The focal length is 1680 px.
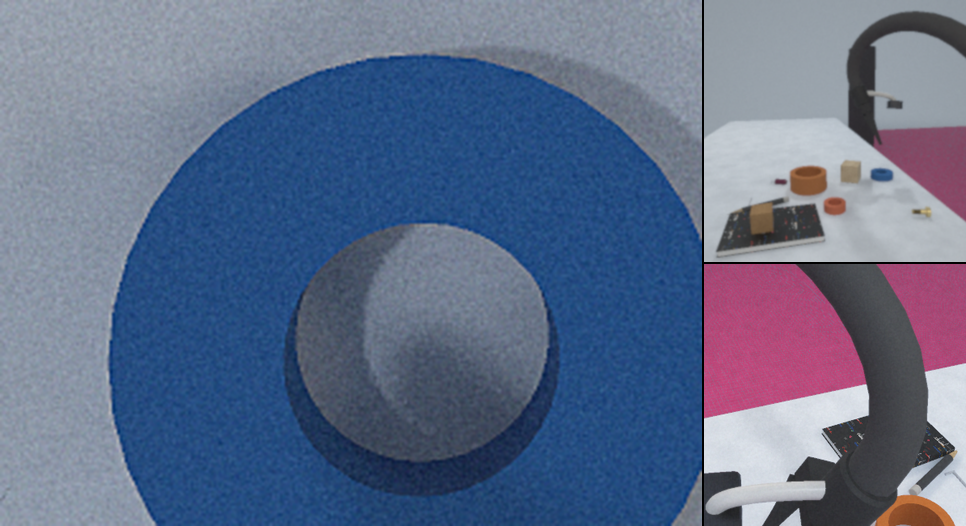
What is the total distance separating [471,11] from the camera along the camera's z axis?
21.2cm

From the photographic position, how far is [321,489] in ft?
0.654

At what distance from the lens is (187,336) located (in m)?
0.198

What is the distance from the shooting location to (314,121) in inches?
7.68

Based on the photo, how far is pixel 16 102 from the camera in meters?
0.216

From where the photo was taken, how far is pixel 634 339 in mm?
196
